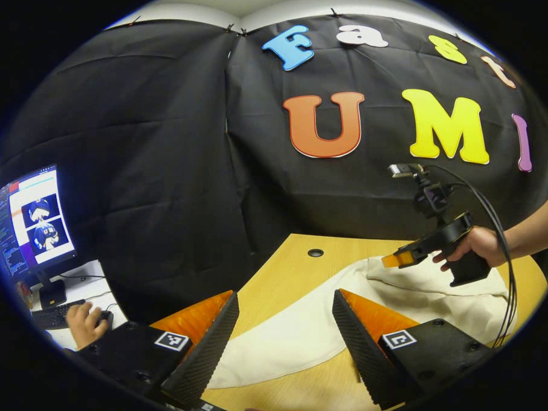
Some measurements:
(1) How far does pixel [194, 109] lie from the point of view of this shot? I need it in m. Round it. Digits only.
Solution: 0.63
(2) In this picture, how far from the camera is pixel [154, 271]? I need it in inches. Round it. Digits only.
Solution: 24
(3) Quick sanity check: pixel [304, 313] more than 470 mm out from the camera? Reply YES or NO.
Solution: NO
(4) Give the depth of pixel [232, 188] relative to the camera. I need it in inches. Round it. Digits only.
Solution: 31
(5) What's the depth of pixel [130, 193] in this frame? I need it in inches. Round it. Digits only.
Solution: 21
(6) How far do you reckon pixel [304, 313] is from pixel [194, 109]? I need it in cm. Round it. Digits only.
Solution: 83
